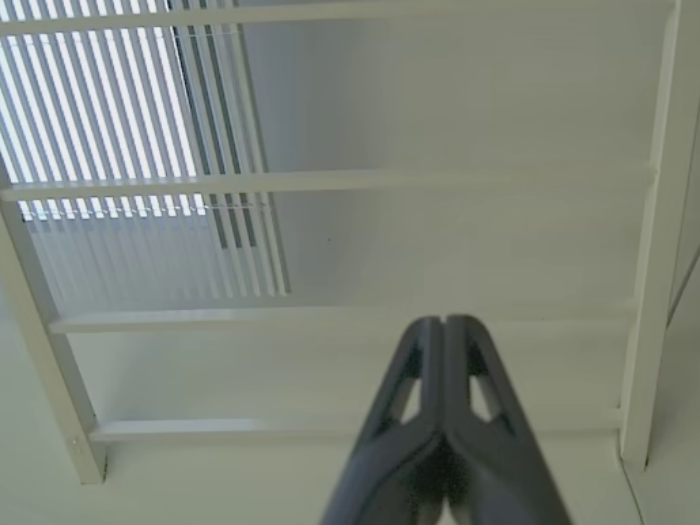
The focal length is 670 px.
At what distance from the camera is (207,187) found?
0.87 m

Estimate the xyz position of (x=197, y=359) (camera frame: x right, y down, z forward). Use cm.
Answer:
(-25.7, 16.7, 116.3)

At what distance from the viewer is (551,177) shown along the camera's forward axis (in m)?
0.81

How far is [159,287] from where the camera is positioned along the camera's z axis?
3.882 ft

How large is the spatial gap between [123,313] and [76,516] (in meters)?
0.38

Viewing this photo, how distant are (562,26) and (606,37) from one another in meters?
0.07

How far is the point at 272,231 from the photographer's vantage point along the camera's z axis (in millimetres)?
1109

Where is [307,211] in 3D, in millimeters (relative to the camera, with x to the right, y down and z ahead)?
(-67, -84, 1122)

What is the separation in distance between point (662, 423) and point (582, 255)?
0.976ft

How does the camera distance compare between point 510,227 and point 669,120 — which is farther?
point 510,227

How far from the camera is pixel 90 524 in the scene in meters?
1.10

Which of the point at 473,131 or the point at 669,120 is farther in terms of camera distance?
the point at 473,131

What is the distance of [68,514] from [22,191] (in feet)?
1.79

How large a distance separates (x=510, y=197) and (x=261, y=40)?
456 millimetres

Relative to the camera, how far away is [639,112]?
992 mm

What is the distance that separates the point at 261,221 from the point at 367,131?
0.23m

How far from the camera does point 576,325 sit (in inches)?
41.49

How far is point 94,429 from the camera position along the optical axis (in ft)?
3.65

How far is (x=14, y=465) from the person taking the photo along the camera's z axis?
3.783 ft

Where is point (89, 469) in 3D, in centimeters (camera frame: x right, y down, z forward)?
(-42.3, 34.0, 111.6)

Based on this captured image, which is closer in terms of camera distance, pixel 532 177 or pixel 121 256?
pixel 532 177
